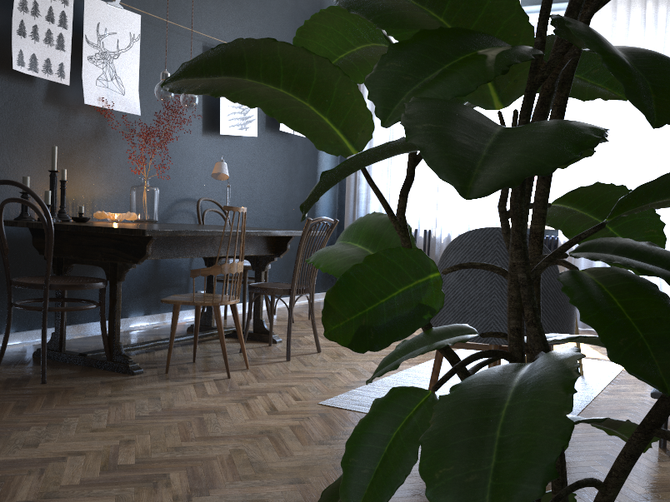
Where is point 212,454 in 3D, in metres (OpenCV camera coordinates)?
(-0.41, 0.69, 2.51)

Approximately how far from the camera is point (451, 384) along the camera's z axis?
3.71 m

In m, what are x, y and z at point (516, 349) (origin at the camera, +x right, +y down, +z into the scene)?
(0.18, 0.10, 0.72)

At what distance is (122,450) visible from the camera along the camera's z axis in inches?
98.9

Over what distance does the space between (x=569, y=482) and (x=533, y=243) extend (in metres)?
1.86

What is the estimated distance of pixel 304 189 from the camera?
6.81m

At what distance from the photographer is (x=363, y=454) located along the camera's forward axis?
67cm

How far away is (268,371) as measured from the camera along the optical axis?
3.85 m

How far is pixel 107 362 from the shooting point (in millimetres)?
3725

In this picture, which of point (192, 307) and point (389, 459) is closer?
point (389, 459)

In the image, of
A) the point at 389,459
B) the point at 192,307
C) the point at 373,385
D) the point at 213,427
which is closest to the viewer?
the point at 389,459

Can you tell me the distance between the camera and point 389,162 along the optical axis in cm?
683

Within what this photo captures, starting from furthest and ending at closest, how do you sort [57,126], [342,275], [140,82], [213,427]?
[140,82], [57,126], [213,427], [342,275]

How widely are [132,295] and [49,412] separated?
2.13 metres

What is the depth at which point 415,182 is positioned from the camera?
672 centimetres

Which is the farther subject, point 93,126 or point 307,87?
point 93,126

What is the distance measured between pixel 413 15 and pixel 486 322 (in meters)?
2.22

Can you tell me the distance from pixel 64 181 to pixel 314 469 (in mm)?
2501

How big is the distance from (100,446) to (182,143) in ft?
10.4

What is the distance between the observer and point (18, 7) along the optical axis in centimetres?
405

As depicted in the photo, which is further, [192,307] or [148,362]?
[192,307]

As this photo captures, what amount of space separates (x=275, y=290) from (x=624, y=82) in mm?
3792

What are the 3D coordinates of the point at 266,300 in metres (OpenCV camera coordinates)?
(-0.51, 0.36, 5.46)
